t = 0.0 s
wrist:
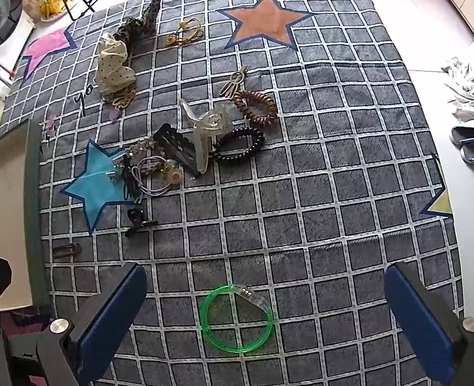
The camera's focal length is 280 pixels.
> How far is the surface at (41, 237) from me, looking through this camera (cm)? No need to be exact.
34 cm
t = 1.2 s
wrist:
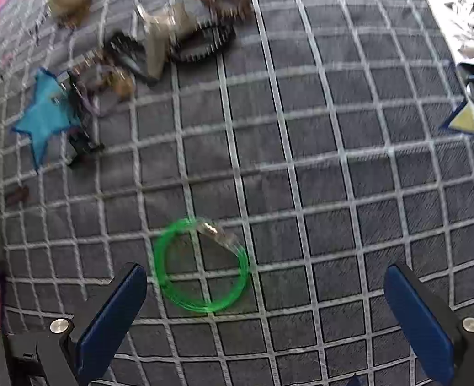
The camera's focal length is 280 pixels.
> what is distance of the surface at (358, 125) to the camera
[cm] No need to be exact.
21 cm
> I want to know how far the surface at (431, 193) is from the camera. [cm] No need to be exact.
20 cm
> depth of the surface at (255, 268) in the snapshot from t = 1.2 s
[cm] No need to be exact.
22 cm
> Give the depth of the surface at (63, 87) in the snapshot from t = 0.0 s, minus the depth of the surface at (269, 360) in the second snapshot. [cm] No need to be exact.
20 cm
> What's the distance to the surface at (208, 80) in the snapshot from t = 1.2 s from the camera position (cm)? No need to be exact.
23 cm
